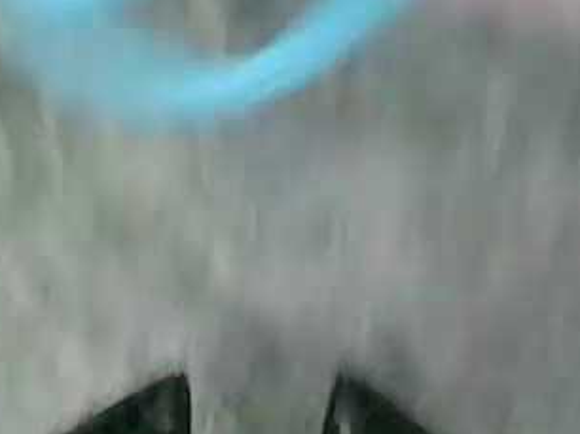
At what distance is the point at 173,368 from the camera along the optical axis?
148 mm

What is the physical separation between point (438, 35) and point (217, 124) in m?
0.045

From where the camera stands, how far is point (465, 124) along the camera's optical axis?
0.162 metres

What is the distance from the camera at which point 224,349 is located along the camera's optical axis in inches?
5.91

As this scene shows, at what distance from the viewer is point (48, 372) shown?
14.4cm

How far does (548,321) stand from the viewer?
0.163 metres

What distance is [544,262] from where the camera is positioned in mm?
164

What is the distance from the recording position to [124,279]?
0.147m

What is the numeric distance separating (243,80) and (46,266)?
0.047 metres

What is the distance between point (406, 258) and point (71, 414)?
2.59 inches

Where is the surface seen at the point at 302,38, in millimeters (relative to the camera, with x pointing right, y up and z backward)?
(2, 32, -156)

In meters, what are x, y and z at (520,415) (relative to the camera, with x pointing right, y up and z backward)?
(0.043, -0.037, -0.161)

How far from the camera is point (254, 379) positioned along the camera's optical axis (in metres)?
0.151

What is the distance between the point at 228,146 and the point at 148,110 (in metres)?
0.015

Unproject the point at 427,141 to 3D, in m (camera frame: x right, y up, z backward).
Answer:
(0.025, 0.014, -0.160)

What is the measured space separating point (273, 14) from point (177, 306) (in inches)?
2.18

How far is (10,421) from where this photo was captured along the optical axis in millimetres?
142
